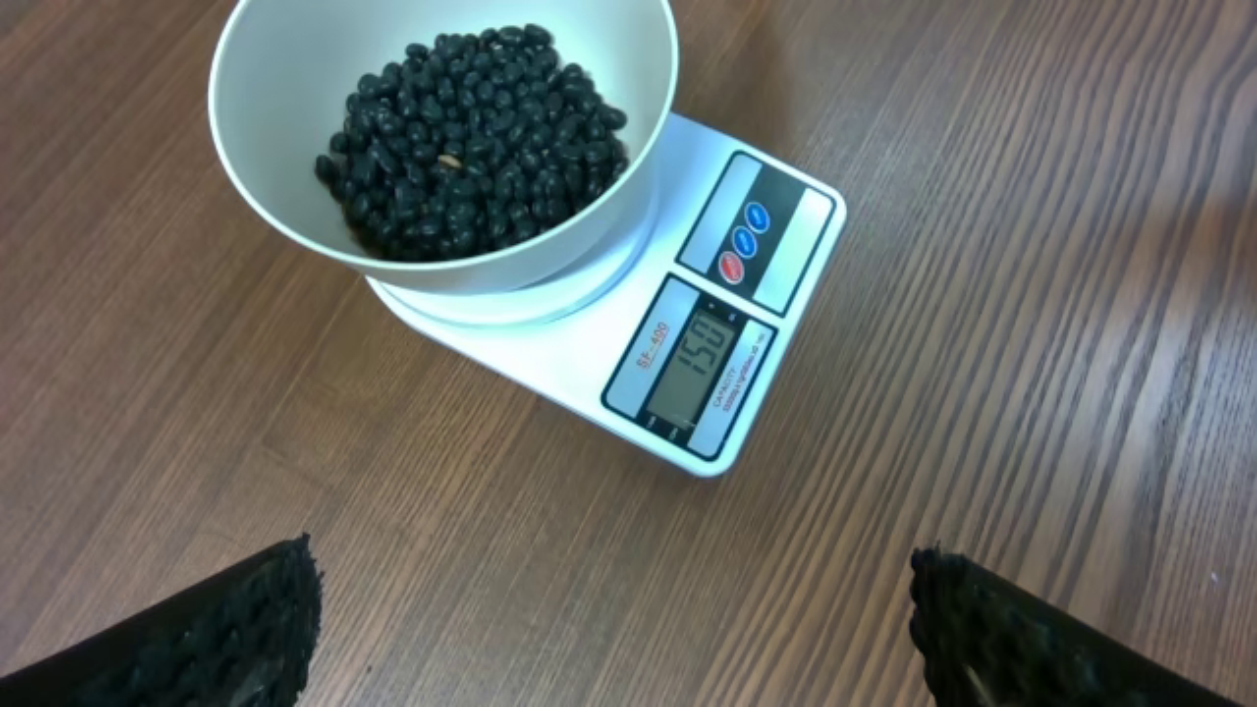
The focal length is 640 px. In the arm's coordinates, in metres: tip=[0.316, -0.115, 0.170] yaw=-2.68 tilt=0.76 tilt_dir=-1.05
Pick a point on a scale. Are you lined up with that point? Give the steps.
Scale: at (643, 336)
Going straight down, the gripper lands at: (650, 564)
Gap right in the picture ~ -0.003 m
Gap up in the picture ~ 0.094 m
Picture right, in the arm's axes = (cos(yaw), sin(yaw)) = (cos(-2.68), sin(-2.68)) = (-0.895, -0.445)
Picture up, in the arm's axes = (-sin(yaw), cos(yaw)) = (0.445, -0.895)
Move = gap right * picture right + gap up * picture up = -0.003 * (-0.895, -0.445) + 0.094 * (0.445, -0.895) = (0.045, -0.083) m
Target = tip + move = (0.316, -0.115) + (0.045, -0.083) = (0.361, -0.198) m
Distance to move = sqrt(0.045**2 + (-0.083)**2) = 0.094 m
Lined up (within 0.02 m)? 0.094 >= 0.02, so no
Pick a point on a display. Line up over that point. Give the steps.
Display: at (678, 395)
Going straight down, the gripper lands at: (650, 564)
Gap right in the picture ~ 0.012 m
Gap up in the picture ~ 0.069 m
Picture right, in the arm's axes = (cos(yaw), sin(yaw)) = (cos(-2.68), sin(-2.68)) = (-0.895, -0.445)
Picture up, in the arm's axes = (-sin(yaw), cos(yaw)) = (0.445, -0.895)
Move = gap right * picture right + gap up * picture up = 0.012 * (-0.895, -0.445) + 0.069 * (0.445, -0.895) = (0.020, -0.067) m
Target = tip + move = (0.316, -0.115) + (0.020, -0.067) = (0.336, -0.182) m
Distance to move = sqrt(0.020**2 + (-0.067)**2) = 0.070 m
Lined up before the move (within 0.02 m)? 0.070 >= 0.02, so no
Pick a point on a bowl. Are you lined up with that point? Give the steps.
Bowl: at (299, 46)
Going straight down, the gripper lands at: (650, 564)
Gap right in the picture ~ -0.142 m
Gap up in the picture ~ 0.198 m
Picture right, in the arm's axes = (cos(yaw), sin(yaw)) = (cos(-2.68), sin(-2.68)) = (-0.895, -0.445)
Picture up, in the arm's axes = (-sin(yaw), cos(yaw)) = (0.445, -0.895)
Move = gap right * picture right + gap up * picture up = -0.142 * (-0.895, -0.445) + 0.198 * (0.445, -0.895) = (0.215, -0.114) m
Target = tip + move = (0.316, -0.115) + (0.215, -0.114) = (0.531, -0.229) m
Distance to move = sqrt(0.215**2 + (-0.114)**2) = 0.243 m
Lined up (within 0.02 m)? 0.243 >= 0.02, so no
